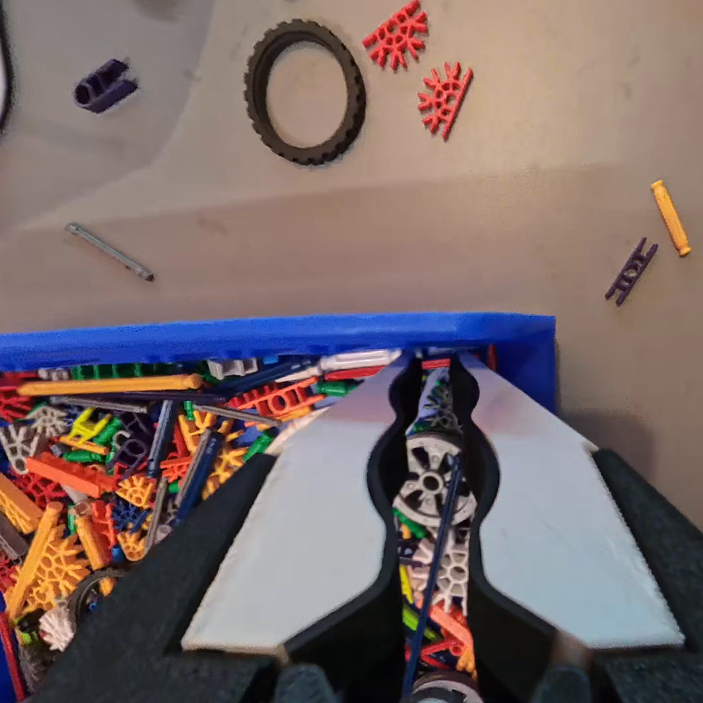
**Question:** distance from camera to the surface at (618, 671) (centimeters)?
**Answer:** 5.1 centimeters

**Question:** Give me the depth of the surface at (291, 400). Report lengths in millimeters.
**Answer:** 209 millimeters

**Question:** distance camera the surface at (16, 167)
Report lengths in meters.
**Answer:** 0.250 meters

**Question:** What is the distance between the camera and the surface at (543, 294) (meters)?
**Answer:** 0.176 meters

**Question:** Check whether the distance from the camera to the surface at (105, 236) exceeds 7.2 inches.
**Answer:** yes

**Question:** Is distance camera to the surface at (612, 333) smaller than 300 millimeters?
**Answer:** yes

